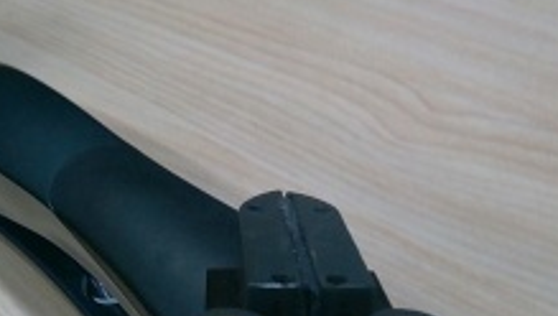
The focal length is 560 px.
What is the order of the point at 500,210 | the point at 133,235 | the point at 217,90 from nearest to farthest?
the point at 133,235 < the point at 500,210 < the point at 217,90

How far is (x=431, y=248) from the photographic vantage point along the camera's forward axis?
0.21m

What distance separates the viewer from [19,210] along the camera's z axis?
182mm

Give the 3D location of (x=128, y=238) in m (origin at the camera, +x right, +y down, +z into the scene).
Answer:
(-0.041, 0.022, 0.147)

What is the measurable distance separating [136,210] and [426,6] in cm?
23.8

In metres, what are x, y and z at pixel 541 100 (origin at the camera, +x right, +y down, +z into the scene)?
(0.119, -0.025, 0.264)

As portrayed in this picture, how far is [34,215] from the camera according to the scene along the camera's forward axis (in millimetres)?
173

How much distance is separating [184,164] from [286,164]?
4.7 centimetres

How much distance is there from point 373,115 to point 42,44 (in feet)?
0.71

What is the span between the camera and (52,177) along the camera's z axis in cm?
16.6

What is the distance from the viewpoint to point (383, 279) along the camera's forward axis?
201 mm

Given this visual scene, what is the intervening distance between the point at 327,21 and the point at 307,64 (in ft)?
0.14

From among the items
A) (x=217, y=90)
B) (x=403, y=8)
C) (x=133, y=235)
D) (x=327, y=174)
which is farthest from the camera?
(x=403, y=8)

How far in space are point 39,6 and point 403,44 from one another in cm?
24.8

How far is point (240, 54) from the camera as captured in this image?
314 millimetres

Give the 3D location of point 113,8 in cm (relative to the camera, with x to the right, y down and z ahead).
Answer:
(-11.0, -9.8, 36.8)

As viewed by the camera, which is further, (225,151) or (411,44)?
(411,44)

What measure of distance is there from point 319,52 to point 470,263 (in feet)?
0.49

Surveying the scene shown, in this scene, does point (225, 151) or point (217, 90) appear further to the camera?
point (217, 90)

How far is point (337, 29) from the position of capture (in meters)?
0.32

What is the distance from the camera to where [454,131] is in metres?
0.25

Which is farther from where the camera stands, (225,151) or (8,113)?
(225,151)

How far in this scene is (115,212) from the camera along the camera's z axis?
0.15m
